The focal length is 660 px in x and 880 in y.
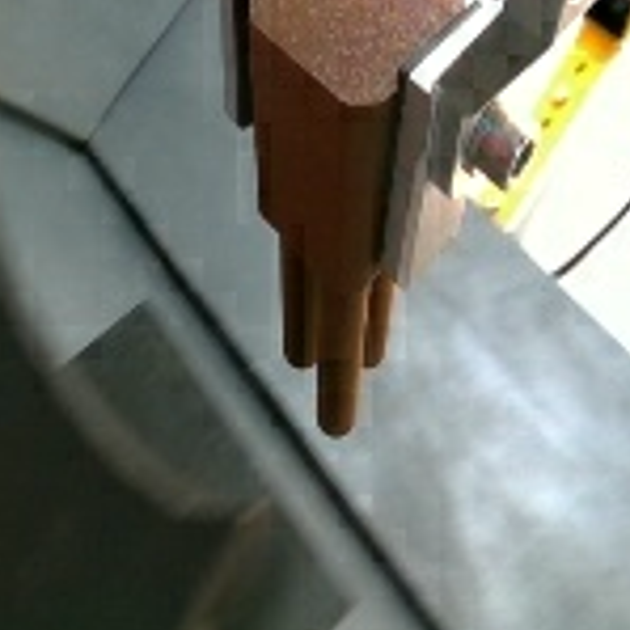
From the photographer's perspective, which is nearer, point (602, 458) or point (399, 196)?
point (399, 196)

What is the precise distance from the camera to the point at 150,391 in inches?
9.60

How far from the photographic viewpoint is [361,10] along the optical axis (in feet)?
0.387

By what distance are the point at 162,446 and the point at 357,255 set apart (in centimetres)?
13.2

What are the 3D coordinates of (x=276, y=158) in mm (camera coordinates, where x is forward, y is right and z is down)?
(126, -7, -23)

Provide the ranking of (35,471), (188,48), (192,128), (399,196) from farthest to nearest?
(188,48)
(192,128)
(35,471)
(399,196)

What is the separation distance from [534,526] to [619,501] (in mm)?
52

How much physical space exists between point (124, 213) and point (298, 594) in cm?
29.1

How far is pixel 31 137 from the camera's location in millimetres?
421

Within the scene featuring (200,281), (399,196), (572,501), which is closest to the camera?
(399,196)

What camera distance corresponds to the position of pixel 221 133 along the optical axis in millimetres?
481

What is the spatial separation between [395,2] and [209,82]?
411mm

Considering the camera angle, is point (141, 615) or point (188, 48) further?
point (188, 48)

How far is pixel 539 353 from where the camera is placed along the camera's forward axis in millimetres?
409

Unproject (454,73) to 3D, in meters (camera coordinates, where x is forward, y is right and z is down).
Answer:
(0.105, 0.022, -0.029)

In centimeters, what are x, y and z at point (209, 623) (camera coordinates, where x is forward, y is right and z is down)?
(20.7, -3.3, 7.2)

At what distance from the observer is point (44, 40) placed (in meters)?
0.431

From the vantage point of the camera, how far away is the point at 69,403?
5.40 inches

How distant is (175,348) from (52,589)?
12.4cm

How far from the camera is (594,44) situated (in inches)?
20.14

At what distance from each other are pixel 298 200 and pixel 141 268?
292 millimetres

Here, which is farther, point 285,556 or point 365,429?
point 365,429

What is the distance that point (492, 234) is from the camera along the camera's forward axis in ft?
1.501
